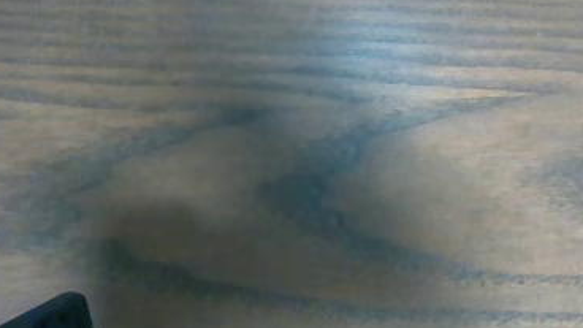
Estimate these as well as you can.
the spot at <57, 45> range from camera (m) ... 0.195
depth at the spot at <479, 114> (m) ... 0.198
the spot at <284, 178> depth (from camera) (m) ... 0.186
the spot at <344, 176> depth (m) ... 0.188
